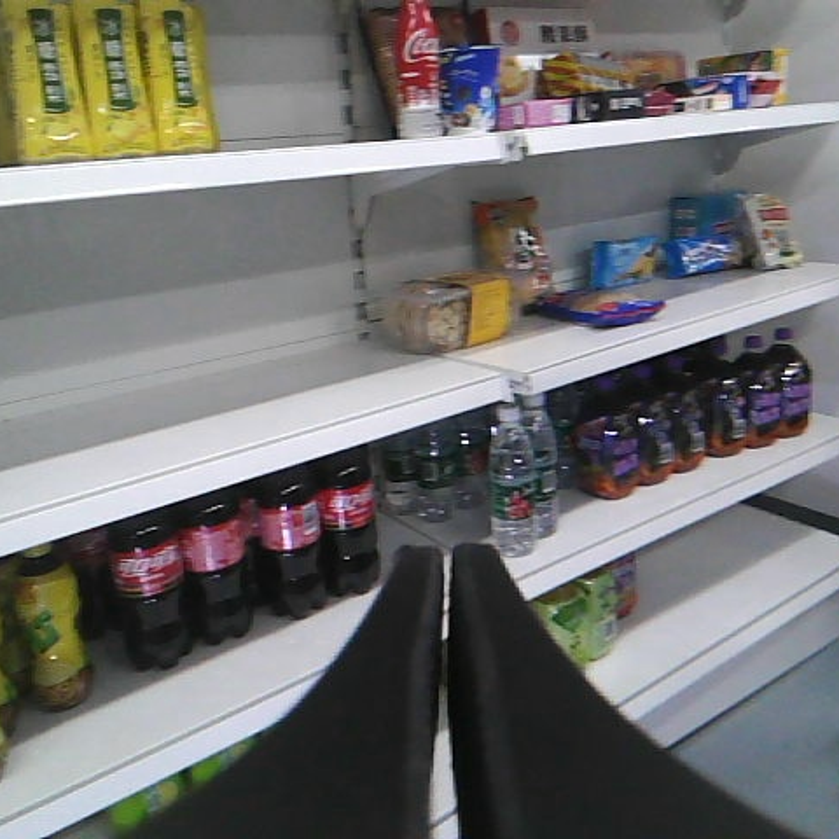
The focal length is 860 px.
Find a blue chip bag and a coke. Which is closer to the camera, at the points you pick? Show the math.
Blue chip bag: at (621, 263), depth ~ 156.1 cm
Coke: at (348, 542), depth ~ 113.9 cm
Depths: 113.9 < 156.1
Closer to the camera: coke
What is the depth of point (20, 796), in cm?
84.5
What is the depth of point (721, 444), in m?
1.523
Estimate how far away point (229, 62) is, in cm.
113.3
